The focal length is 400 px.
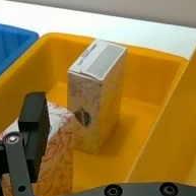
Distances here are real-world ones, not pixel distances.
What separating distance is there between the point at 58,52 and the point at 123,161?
16.1cm

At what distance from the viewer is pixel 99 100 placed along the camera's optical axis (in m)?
0.365

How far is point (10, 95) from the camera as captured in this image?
0.432 meters

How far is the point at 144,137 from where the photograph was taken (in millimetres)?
438

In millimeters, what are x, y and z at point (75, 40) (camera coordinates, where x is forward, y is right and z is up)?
(469, -26, 69)

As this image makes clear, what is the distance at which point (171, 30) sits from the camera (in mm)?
615

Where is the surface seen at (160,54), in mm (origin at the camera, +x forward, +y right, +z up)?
(439, 69, 49)

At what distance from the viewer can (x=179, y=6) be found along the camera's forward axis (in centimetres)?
60.7

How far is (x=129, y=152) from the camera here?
0.421 m

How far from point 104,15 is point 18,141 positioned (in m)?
0.524

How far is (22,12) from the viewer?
2.229 feet

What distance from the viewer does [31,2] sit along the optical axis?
0.703 meters

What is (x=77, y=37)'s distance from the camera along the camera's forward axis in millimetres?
473

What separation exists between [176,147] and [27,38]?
23.5cm

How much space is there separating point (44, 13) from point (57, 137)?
41.4cm

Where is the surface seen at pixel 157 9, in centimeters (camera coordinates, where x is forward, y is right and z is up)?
(62.3, 9.6, 14.1)
